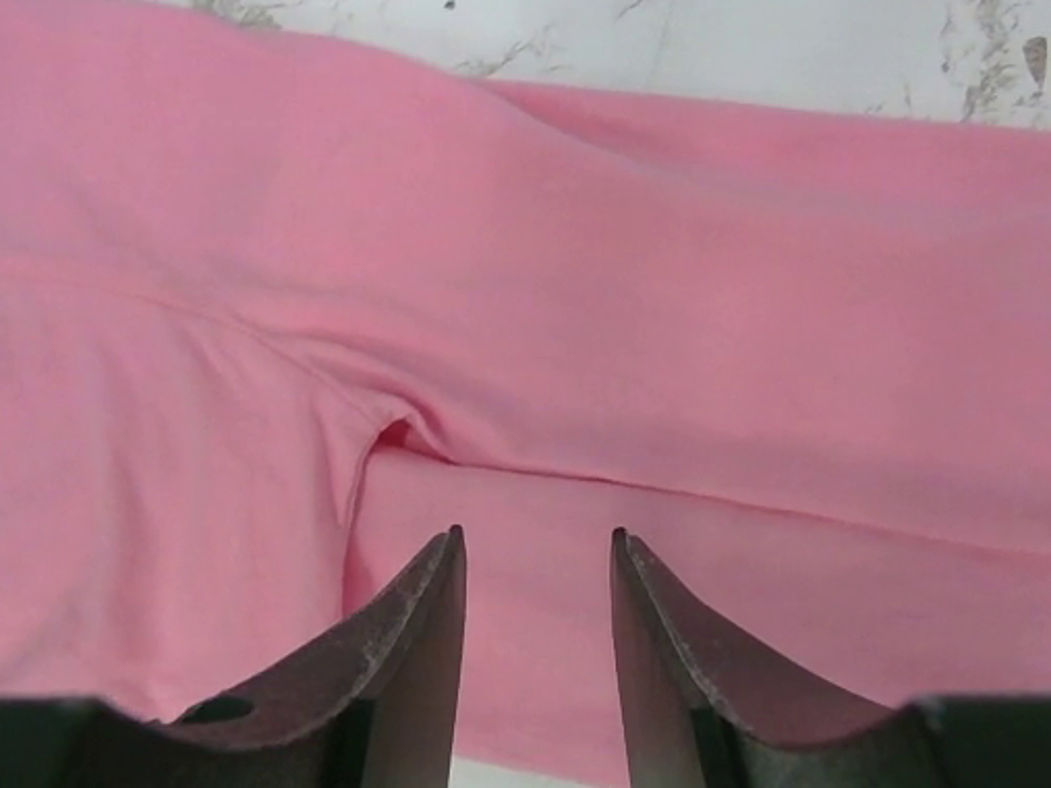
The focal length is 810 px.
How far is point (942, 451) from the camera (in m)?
0.239
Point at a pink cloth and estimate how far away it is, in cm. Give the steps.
Position in the image: (256, 310)
Endpoints: (494, 757), (578, 92)
Span in the image = √((578 − 494)² + (757 − 92)²) = 670 px
True span ≈ 20.9 cm
Distance from the camera = focal length × true span ÷ span in the image = 810 × 20.9 ÷ 670 = 25.3 cm
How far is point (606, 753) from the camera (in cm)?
24.2
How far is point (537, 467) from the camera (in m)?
0.251
